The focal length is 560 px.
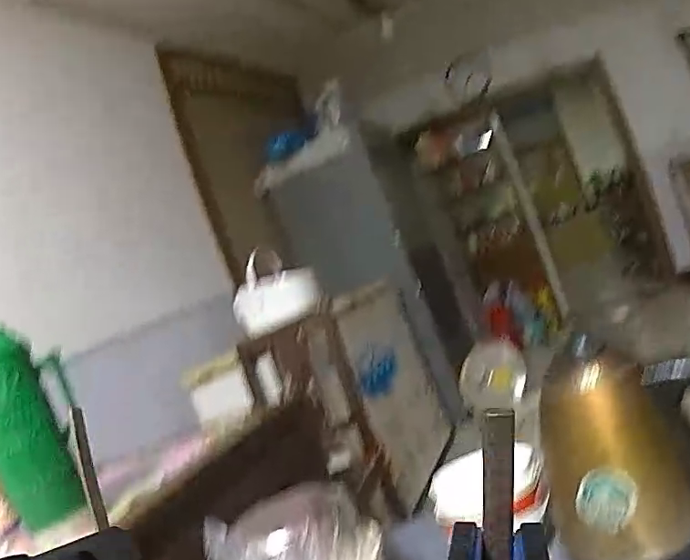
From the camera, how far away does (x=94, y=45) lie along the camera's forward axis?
234.4cm

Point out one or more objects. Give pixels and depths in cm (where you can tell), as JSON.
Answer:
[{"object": "brass kettle", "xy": [616, 467], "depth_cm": 39.8}, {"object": "darker metal chopstick", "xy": [499, 467]}]

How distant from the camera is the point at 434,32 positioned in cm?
447.5

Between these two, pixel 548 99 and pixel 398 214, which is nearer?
pixel 398 214

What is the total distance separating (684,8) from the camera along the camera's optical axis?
3604 millimetres

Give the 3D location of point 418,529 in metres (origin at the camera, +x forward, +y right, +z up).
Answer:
(0.705, 0.092, -0.338)

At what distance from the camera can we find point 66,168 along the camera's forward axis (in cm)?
202.8

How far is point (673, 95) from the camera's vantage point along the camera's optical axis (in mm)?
3762

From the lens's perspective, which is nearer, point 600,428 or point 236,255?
point 600,428

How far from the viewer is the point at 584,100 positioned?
4.336 m

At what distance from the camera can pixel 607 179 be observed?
441.3cm

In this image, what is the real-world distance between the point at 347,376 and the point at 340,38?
10.637 feet

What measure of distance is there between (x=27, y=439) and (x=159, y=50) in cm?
267.8

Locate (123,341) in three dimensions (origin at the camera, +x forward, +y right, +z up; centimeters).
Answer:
(201.5, -85.3, -19.4)

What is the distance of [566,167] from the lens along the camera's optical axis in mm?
4551

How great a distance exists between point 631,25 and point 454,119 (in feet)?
5.539

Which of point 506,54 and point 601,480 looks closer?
point 601,480

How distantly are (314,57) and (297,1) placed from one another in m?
0.971
